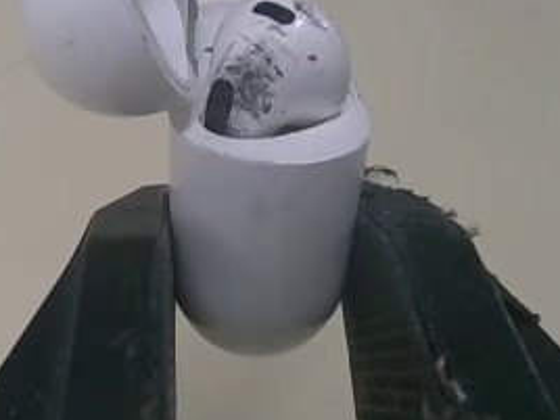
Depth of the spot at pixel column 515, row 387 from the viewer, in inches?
2.6
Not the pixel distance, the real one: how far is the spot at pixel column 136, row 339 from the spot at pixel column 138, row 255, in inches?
0.4
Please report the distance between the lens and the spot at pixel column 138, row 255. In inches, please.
2.9
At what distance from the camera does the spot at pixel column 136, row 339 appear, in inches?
2.6
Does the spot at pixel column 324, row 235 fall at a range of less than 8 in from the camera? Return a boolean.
true
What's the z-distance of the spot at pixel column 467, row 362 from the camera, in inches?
2.7
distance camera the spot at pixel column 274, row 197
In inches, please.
3.0
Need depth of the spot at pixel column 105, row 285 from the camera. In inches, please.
2.8
